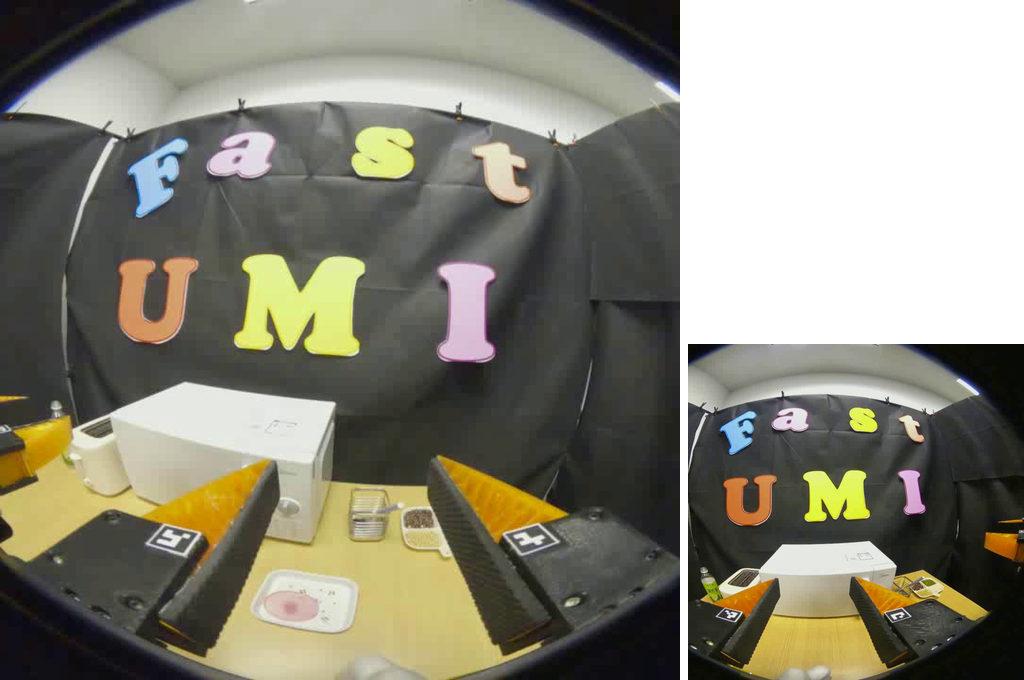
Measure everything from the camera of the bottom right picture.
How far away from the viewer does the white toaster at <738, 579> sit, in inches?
13.2 inches

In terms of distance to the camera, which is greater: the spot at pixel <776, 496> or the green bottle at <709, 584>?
the spot at pixel <776, 496>

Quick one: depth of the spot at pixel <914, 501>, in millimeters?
848 millimeters

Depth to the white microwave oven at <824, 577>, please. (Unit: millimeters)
353 millimeters

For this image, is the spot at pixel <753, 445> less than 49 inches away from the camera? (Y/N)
Y

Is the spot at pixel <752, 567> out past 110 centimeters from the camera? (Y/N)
N

